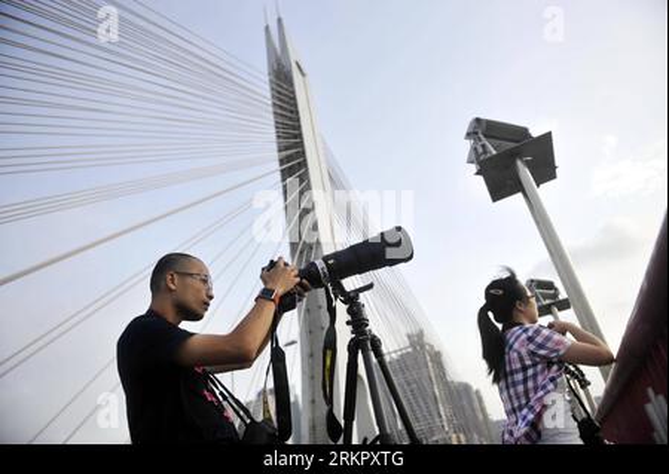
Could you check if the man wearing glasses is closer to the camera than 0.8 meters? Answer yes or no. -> no
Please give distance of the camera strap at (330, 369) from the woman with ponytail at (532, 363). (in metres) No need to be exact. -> 0.7 meters
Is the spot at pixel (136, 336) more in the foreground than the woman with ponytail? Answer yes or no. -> yes
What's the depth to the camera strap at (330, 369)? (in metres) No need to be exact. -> 1.7 meters
